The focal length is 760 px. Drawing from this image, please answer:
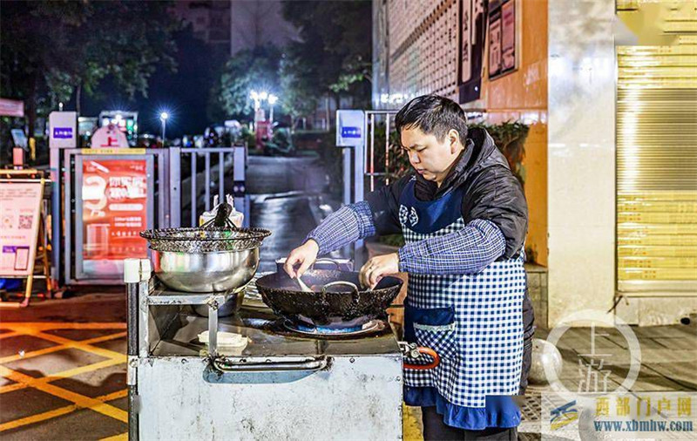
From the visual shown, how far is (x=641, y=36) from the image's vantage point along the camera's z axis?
27.4 feet

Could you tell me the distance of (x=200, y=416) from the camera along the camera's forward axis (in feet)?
10.2

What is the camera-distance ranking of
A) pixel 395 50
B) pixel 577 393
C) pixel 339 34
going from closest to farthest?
1. pixel 577 393
2. pixel 395 50
3. pixel 339 34

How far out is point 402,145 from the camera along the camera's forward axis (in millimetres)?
3424

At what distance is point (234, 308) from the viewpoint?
395 cm

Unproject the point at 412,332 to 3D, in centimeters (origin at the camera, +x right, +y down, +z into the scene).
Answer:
(31, 54, 369)

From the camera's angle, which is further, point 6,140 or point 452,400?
point 6,140

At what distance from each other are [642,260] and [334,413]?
21.0ft

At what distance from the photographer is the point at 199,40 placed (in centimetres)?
7681

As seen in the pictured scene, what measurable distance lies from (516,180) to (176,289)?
1.56 meters

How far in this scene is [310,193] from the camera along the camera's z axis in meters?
25.2

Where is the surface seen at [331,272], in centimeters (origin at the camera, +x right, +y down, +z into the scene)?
(-9, 28, 410)

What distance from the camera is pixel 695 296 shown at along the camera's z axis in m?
8.41

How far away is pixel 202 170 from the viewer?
2819 cm

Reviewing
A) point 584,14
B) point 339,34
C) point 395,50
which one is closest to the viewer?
point 584,14

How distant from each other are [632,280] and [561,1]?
3.17 m

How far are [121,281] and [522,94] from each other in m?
6.09

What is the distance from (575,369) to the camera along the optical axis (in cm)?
677

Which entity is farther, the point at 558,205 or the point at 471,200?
the point at 558,205

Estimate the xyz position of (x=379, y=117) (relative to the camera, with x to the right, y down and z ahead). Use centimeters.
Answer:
(90, -301, 2223)

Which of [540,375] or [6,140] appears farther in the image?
[6,140]

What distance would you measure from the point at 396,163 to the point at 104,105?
56.8 metres

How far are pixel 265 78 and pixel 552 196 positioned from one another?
62.7 metres
